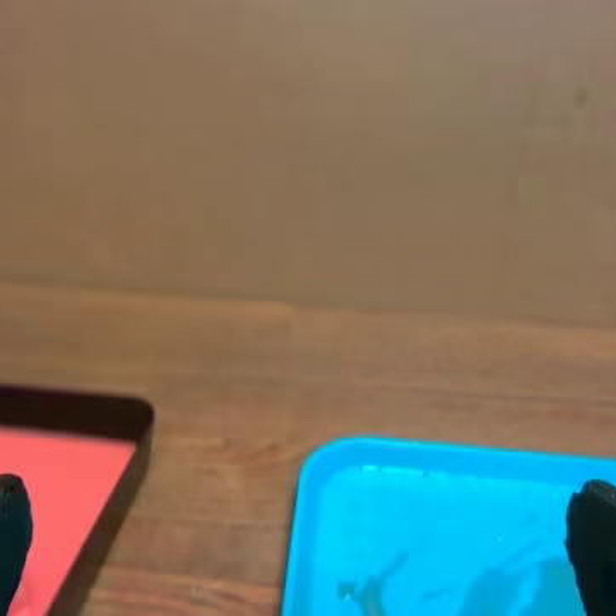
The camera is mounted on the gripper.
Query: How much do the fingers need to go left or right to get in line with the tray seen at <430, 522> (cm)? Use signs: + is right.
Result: 8.0
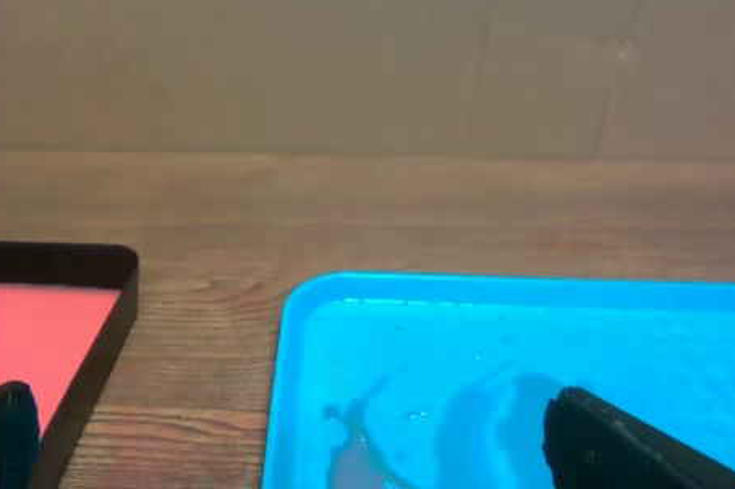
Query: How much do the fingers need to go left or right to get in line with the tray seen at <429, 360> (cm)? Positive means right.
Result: 8.5
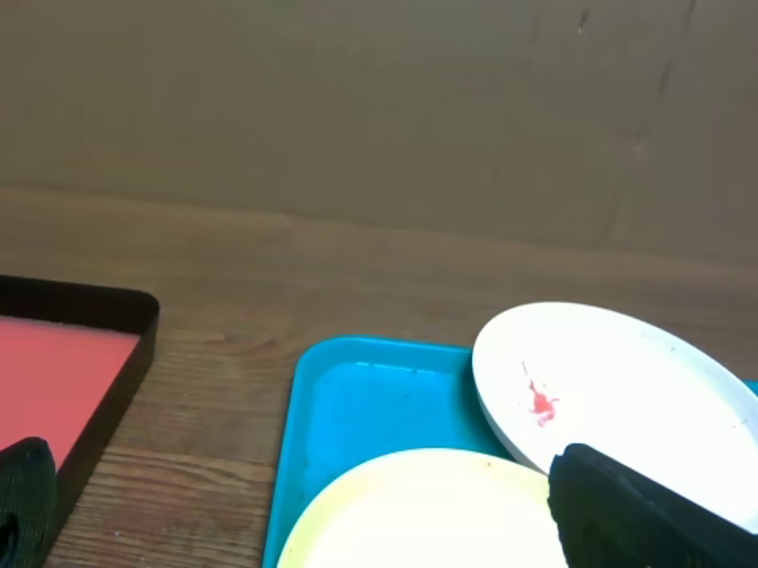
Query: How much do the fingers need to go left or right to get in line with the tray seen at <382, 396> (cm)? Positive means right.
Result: 5.4
